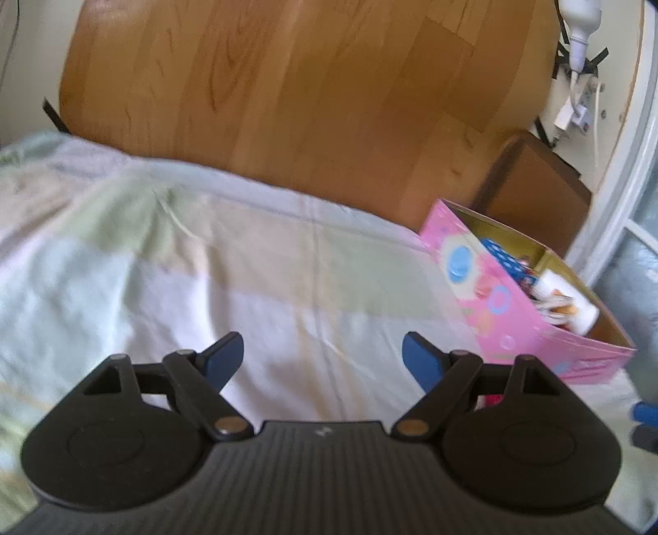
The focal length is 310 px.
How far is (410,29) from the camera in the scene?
0.314m

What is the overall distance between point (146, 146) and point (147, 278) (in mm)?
291

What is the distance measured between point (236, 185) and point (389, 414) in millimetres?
334

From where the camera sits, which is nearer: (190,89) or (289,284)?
(289,284)

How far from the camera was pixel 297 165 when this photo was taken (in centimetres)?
42.8

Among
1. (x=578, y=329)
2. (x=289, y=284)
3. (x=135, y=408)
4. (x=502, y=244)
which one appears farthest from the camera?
(x=502, y=244)

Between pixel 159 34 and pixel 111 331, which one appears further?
pixel 159 34

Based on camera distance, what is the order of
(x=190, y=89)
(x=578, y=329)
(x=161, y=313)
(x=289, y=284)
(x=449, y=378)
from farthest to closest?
(x=190, y=89) > (x=578, y=329) > (x=289, y=284) > (x=161, y=313) > (x=449, y=378)

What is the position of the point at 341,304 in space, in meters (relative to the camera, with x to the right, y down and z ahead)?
(0.017, 0.033, 0.258)

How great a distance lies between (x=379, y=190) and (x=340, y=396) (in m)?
0.362

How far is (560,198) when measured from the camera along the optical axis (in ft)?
1.595

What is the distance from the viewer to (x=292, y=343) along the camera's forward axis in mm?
202

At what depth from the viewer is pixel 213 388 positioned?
0.078 m

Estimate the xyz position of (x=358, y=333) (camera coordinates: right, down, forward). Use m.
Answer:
(0.028, 0.053, 0.233)

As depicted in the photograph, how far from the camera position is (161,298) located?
18.8cm

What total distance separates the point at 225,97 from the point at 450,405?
41.8cm

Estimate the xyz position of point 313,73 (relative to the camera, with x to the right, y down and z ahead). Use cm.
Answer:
(-1.1, -25.3, 34.7)

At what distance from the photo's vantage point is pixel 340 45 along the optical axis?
32.6 centimetres

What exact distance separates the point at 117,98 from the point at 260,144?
236 mm

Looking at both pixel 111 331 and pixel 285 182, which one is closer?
pixel 111 331

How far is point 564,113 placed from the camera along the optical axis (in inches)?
15.16

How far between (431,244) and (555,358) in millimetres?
256

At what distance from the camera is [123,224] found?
0.229 meters
